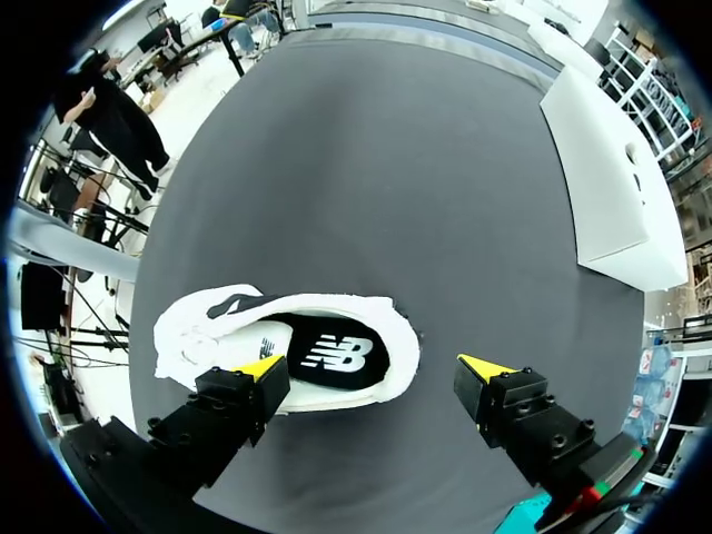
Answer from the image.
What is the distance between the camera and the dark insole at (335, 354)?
17.7 centimeters
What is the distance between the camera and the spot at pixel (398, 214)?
25.4 centimeters
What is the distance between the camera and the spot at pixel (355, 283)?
24.0 centimeters
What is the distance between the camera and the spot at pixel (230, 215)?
25.5 centimeters
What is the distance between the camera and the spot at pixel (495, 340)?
22.7 centimeters
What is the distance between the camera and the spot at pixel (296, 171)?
26.6 centimeters
